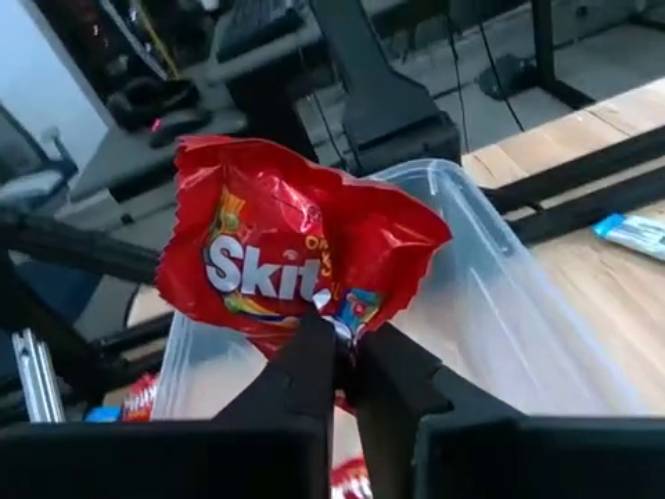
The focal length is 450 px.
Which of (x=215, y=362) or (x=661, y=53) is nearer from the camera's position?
(x=215, y=362)

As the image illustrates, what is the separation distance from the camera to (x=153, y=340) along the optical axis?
0.482 m

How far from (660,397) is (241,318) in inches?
11.62

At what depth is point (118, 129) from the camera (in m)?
1.003

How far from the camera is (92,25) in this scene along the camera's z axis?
2.786m

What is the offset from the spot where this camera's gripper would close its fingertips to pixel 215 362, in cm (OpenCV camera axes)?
(-7.6, 5.0, 16.2)

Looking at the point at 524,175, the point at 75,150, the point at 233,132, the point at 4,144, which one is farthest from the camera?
the point at 75,150

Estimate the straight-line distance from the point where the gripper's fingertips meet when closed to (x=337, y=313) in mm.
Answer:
9

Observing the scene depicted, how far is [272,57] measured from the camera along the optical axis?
29.04 inches

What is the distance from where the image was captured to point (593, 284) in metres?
0.364

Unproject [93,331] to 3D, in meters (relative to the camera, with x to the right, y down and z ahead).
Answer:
(-0.271, 0.093, 0.492)

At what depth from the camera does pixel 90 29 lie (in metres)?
2.794

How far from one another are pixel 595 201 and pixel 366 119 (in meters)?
0.228

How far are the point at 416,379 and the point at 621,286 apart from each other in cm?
35.2

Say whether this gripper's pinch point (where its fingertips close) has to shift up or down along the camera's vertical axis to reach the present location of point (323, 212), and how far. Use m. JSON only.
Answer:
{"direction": "up", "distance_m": 0.028}

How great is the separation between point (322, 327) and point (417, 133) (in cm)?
26.8

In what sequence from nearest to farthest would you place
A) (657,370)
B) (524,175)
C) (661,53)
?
1. (657,370)
2. (524,175)
3. (661,53)

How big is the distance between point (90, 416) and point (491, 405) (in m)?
0.460

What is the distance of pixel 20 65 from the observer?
8.764 feet

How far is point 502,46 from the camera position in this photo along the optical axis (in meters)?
2.753

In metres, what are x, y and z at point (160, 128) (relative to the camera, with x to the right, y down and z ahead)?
(-0.328, -0.231, 0.836)

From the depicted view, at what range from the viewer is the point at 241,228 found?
108 mm

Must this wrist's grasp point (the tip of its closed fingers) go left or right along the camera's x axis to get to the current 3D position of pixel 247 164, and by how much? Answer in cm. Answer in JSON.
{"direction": "left", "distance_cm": 2.5}

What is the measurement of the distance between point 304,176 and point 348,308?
0.033m

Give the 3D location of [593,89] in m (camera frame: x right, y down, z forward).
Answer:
(1.211, -0.746, 2.156)

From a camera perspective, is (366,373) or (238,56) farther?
(238,56)
